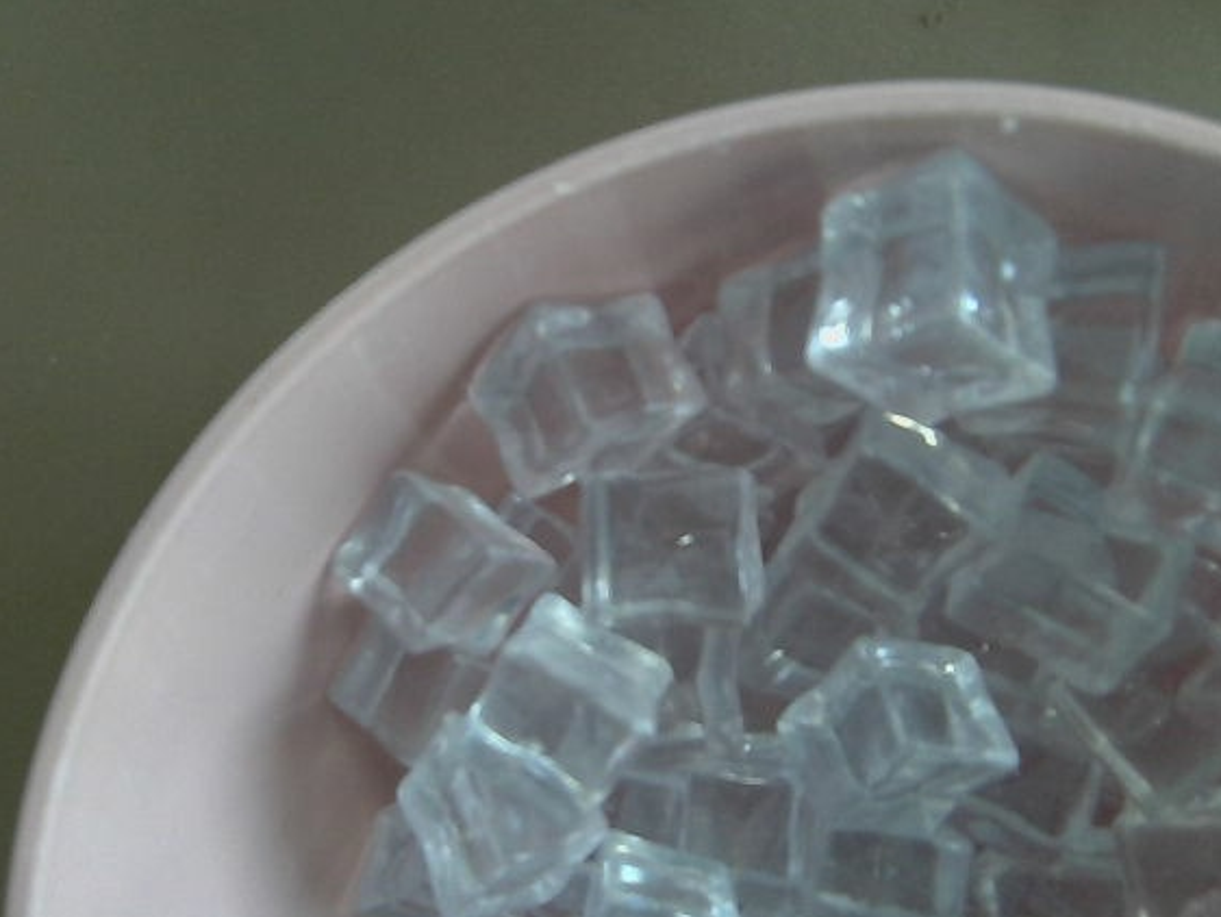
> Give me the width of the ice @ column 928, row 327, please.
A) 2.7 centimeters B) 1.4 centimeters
A)
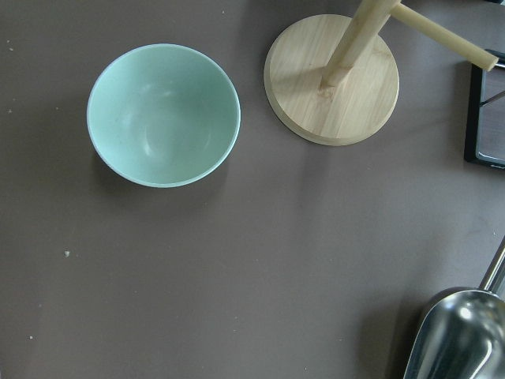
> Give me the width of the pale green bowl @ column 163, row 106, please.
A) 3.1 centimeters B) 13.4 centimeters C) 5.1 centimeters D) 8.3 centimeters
B)
